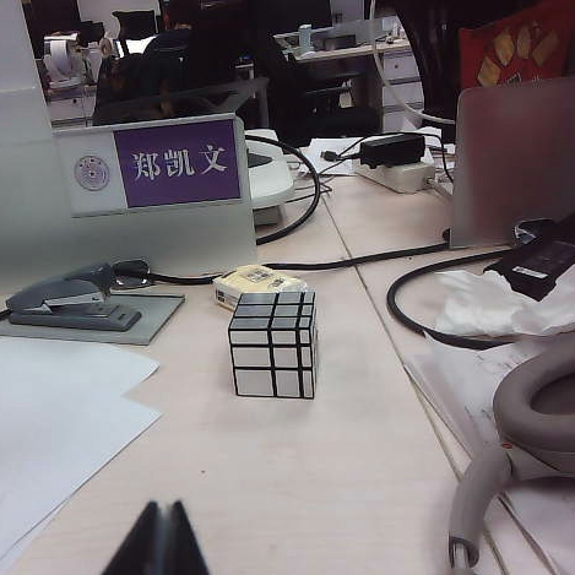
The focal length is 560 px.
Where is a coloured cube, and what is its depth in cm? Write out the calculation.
Location: (272, 331)
Edges: (272, 293), (272, 396)
Apparent span = 396 - 293 = 103 px
Actual span ~ 7.6 cm
Distance from the camera = focal length * actual span / apparent span = 560 * 7.6 / 103 = 41.3 cm
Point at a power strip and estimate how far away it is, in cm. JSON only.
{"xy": [406, 178], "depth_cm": 78.8}
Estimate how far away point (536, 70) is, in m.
0.59
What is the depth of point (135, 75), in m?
2.95
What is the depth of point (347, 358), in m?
0.44
